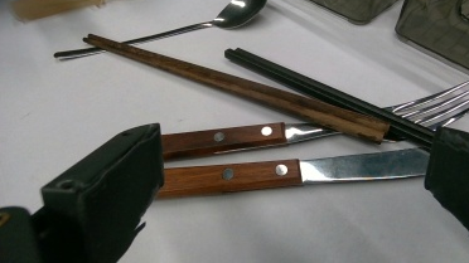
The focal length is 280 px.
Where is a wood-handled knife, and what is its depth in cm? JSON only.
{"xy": [402, 164], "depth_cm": 13.9}
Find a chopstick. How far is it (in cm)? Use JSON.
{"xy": [349, 122], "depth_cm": 15.0}
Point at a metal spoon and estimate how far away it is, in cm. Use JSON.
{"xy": [246, 5], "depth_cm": 22.4}
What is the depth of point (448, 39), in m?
0.174
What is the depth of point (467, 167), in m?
0.072
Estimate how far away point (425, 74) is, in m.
0.180
